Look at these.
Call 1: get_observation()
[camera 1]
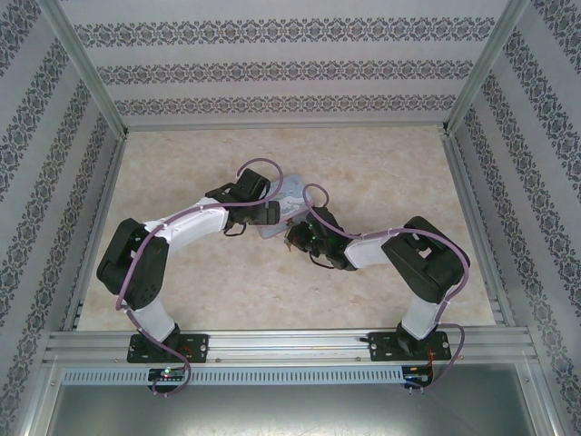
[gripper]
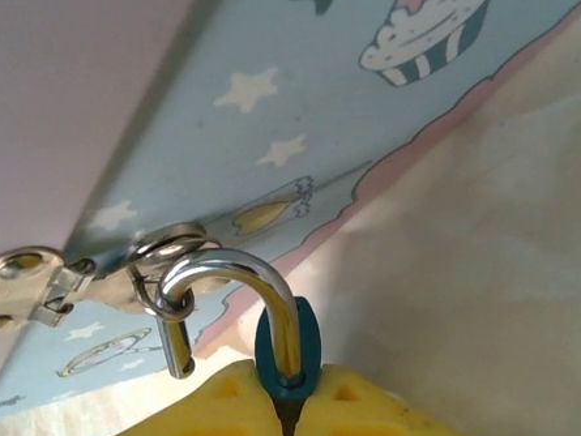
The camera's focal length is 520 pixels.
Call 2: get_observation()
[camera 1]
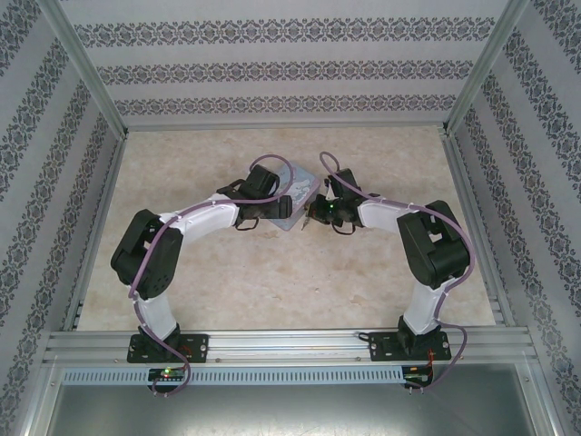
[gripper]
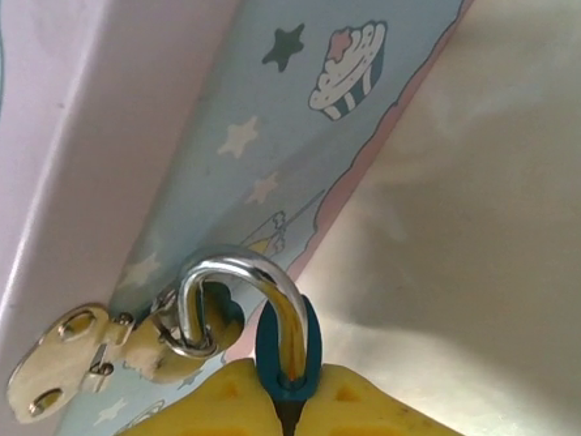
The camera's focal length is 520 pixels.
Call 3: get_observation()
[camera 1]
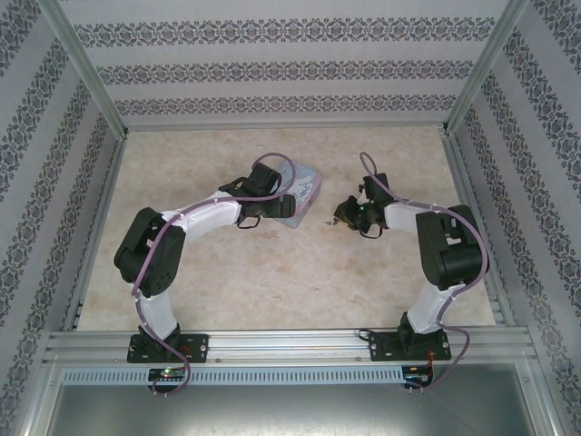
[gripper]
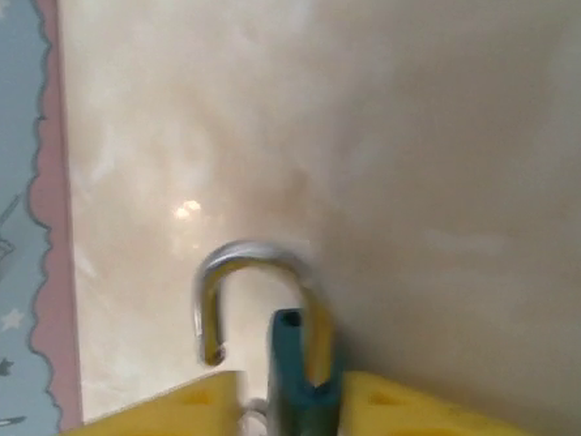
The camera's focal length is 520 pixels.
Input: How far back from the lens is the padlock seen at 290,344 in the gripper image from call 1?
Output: ~8 centimeters
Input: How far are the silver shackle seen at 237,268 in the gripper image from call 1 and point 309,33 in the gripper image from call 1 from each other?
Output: ~4 centimeters
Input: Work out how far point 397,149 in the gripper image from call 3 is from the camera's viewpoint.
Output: ~8 centimeters
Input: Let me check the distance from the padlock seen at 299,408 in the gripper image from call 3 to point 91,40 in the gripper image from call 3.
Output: ~10 centimeters
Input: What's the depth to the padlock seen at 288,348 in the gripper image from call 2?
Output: ~8 centimeters
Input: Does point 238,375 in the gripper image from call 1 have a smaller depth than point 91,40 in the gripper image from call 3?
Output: yes
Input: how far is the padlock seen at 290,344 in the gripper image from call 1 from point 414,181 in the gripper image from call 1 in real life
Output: ~4 centimeters
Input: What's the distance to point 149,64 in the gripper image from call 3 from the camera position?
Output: ~11 centimeters
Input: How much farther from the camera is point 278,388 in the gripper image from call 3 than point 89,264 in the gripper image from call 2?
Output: 2 centimeters
